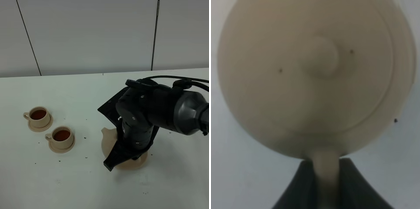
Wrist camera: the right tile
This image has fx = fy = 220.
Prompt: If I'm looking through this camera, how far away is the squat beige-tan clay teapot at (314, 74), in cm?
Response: 12.4

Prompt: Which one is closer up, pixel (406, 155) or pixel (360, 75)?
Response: pixel (360, 75)

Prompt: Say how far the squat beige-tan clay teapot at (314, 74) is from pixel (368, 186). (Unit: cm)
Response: 6.6

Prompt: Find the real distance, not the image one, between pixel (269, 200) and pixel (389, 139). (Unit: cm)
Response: 11.1

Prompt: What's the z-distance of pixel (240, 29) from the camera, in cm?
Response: 12.6

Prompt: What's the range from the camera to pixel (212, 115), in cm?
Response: 16.9

